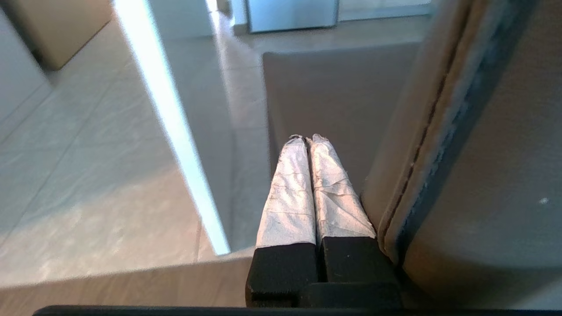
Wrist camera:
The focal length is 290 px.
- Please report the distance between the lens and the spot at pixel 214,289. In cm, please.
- about 76.0 centimetres
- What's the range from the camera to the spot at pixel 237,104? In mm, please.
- about 1475 millimetres
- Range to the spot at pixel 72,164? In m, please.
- about 1.130 metres
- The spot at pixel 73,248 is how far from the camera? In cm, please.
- about 84.5 centimetres
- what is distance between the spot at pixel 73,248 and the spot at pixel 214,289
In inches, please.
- about 17.9 inches
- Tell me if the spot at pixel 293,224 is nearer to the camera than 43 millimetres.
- no
